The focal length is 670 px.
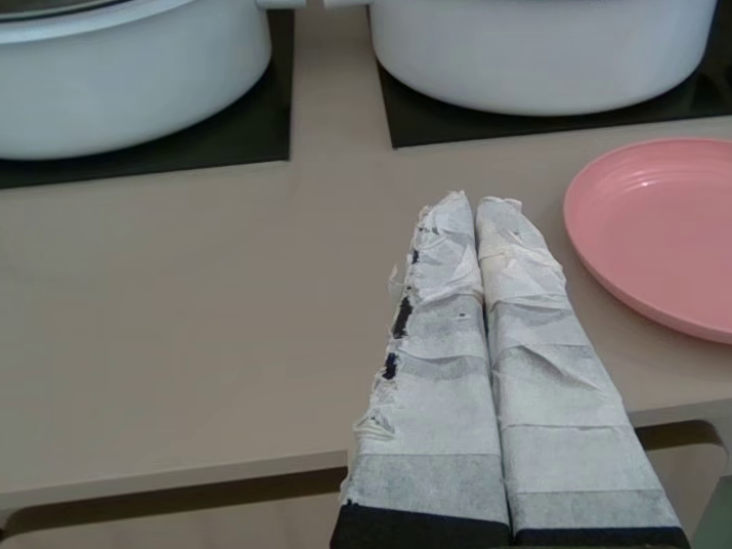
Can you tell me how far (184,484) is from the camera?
13.27 inches

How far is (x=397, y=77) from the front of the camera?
0.604 meters

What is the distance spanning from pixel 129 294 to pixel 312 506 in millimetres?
178

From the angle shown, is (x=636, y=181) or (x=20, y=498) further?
(x=636, y=181)

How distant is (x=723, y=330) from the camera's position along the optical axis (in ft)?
1.086

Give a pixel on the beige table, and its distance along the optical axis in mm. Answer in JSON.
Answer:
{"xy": [68, 292], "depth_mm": 438}

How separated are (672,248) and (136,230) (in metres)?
0.362

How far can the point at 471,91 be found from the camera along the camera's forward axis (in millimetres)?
548

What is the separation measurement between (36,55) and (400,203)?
28.3cm

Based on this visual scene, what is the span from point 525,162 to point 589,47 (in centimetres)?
10.1

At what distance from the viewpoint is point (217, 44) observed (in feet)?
1.810

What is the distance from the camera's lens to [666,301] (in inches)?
14.57

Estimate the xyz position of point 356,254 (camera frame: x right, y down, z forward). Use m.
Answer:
(-0.005, -0.013, 0.439)

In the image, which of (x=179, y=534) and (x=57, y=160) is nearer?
(x=179, y=534)

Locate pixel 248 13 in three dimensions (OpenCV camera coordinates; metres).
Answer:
(-0.099, -0.222, 0.571)

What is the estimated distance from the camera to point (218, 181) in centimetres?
52.0

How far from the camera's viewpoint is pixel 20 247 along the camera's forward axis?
47.9 centimetres

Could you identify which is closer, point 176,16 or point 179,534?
point 179,534
